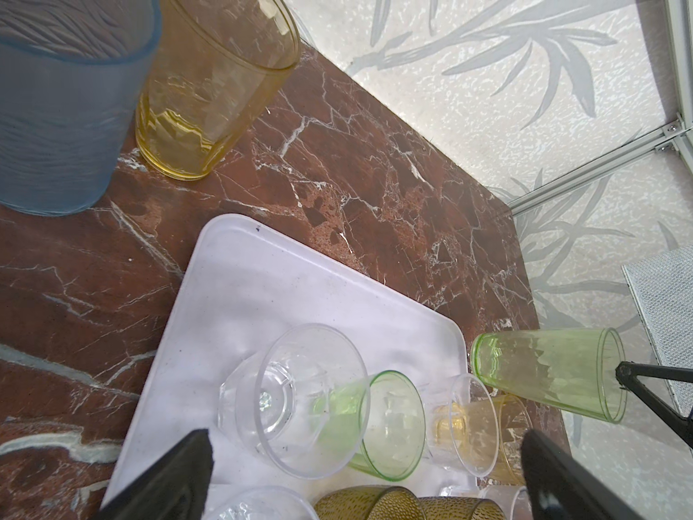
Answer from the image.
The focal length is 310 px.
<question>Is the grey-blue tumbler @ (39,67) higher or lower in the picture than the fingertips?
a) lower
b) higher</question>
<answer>b</answer>
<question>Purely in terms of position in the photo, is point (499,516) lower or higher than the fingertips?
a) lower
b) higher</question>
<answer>a</answer>
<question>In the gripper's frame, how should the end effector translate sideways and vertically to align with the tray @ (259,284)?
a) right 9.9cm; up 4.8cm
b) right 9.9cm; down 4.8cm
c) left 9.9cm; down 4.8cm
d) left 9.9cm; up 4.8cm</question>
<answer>c</answer>
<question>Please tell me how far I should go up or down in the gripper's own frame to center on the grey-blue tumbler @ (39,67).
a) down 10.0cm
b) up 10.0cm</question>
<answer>b</answer>
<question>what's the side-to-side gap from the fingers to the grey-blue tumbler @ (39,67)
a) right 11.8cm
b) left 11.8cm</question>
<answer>b</answer>
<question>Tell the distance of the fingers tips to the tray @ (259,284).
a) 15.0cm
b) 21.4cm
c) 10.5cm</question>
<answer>b</answer>
